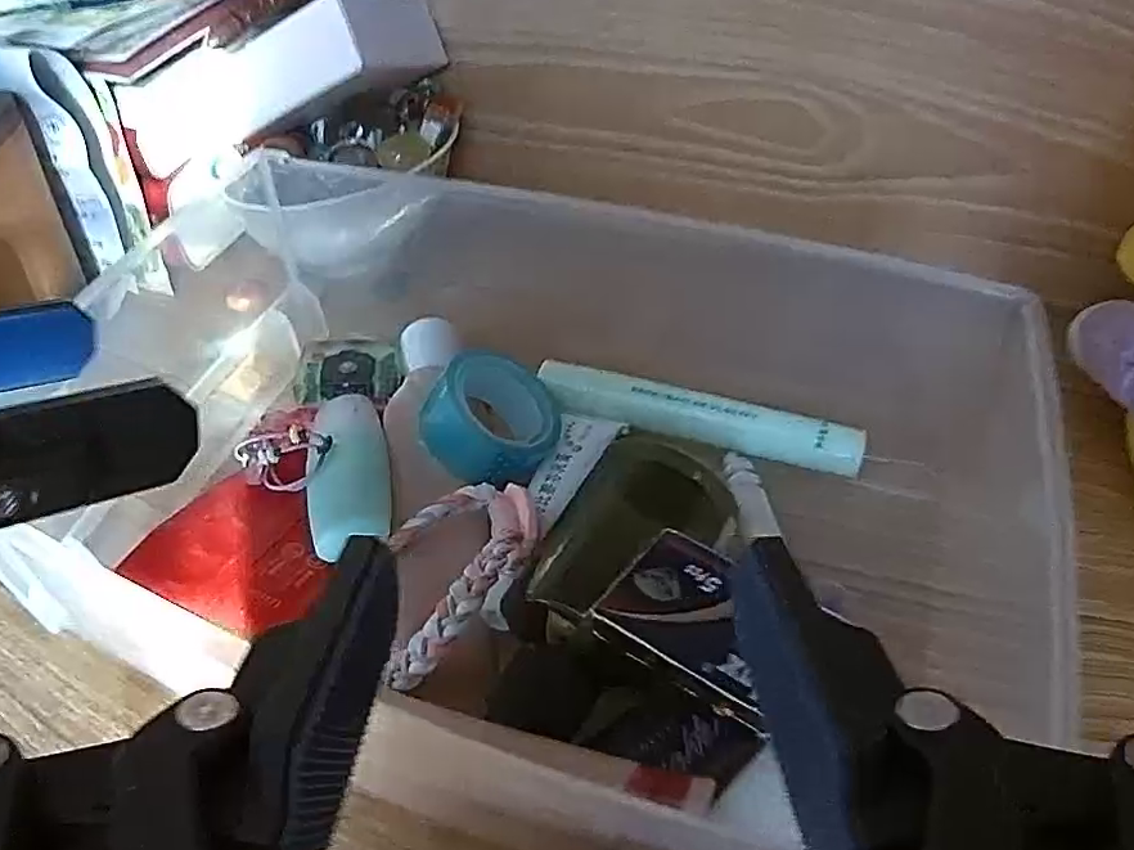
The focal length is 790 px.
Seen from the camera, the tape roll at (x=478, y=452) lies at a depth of 8.6 in.
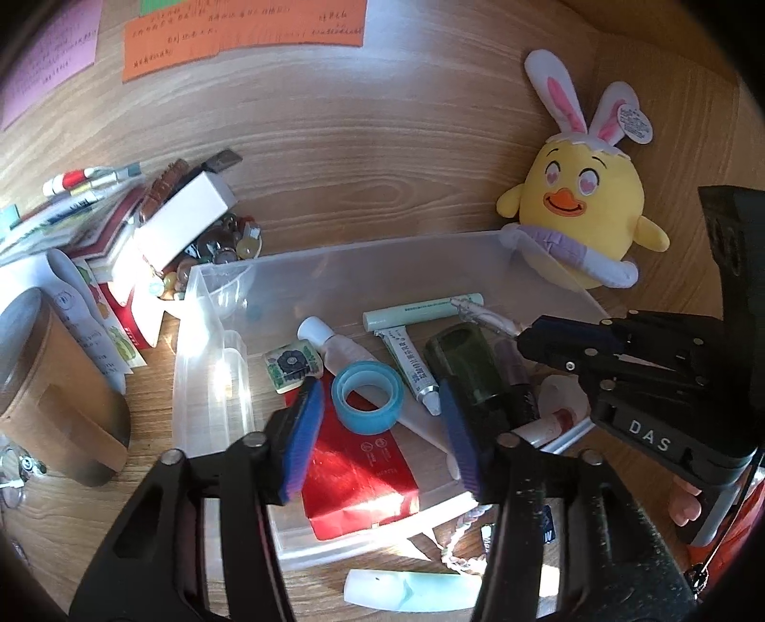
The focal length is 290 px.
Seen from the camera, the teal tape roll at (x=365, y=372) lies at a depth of 6.3 in.
